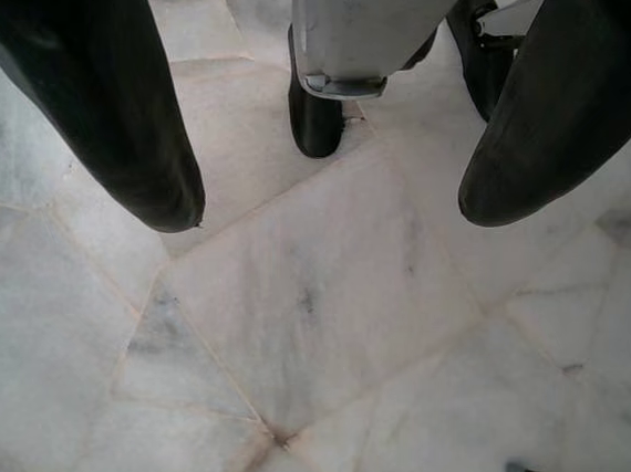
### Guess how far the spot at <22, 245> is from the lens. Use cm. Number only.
60.4

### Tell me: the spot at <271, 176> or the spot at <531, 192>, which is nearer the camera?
spot at <531, 192>

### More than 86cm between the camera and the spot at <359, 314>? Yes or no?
No

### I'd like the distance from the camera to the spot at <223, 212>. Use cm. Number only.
61.2

